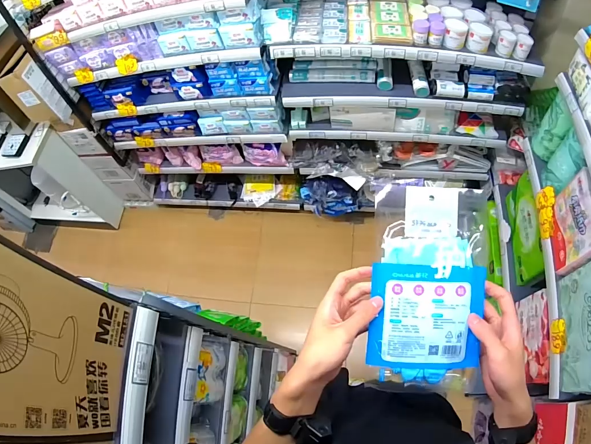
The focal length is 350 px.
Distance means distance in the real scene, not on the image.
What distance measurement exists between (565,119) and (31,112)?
222.3 centimetres

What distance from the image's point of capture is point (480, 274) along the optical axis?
392mm

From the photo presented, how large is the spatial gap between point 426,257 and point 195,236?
1.70 m

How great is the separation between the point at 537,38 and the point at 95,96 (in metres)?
1.83

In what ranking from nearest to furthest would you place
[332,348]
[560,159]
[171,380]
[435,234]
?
[332,348] → [435,234] → [171,380] → [560,159]

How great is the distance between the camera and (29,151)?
1.32 m

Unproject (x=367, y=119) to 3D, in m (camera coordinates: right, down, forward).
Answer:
(0.264, -0.378, 1.248)

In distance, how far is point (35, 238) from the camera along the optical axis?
2.12 meters

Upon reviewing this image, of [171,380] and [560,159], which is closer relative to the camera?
[171,380]

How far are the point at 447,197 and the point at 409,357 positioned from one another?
0.684 ft

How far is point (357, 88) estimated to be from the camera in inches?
44.59

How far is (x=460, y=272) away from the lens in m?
0.40

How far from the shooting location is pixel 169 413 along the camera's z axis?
55.2 cm

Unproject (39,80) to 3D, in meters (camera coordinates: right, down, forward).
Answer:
(-1.013, -0.545, 1.027)

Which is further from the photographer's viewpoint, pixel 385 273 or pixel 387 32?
pixel 387 32

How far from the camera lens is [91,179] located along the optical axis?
1753mm

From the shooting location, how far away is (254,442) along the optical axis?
1.343 ft

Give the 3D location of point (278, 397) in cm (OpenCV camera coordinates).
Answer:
(-2.3, 21.6, 39.8)

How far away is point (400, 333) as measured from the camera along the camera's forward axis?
0.40 meters

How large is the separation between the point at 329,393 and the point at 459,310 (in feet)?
1.06

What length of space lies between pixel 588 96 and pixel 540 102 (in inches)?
22.69

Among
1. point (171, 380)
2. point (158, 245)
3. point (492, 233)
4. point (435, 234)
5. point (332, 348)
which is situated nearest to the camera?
point (332, 348)

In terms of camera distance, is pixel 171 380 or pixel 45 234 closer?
pixel 171 380
